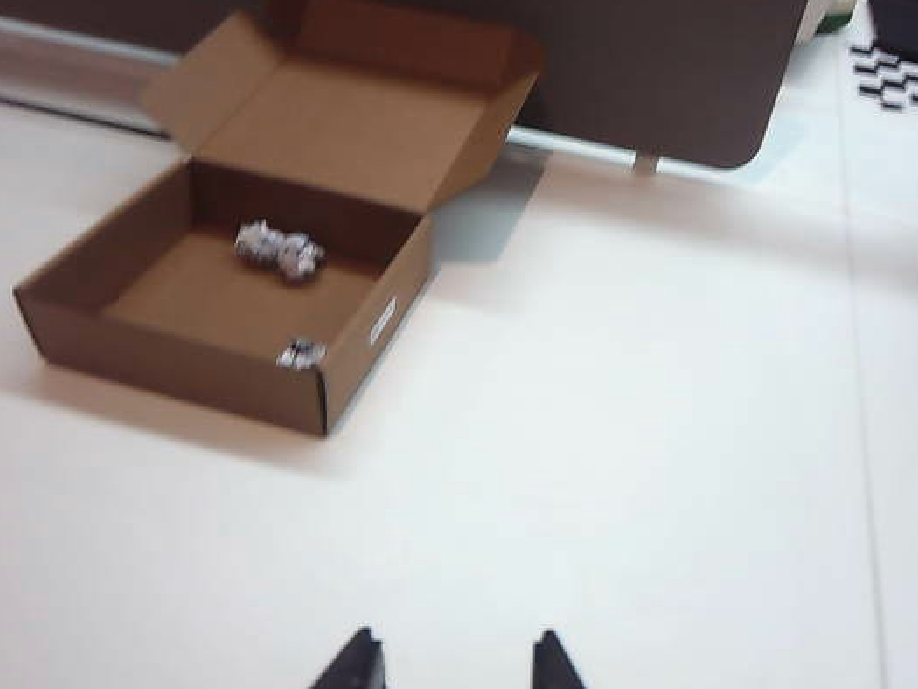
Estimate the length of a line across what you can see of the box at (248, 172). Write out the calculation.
True size ≈ 25.8 cm
Edges: (145, 106), (421, 284)
Apparent size = √((421 - 145)² + (284 - 106)²) = 328 px
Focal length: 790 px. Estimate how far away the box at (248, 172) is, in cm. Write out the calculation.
Distance from the camera = focal length × true size / apparent size = 790 × 25.8 / 328 = 62.1 cm
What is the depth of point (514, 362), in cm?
58.3
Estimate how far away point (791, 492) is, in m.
0.524
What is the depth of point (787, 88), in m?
1.003
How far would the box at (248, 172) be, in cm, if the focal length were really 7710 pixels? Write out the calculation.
Distance from the camera = focal length × true size / apparent size = 7710 × 25.8 / 328 = 606.5 cm
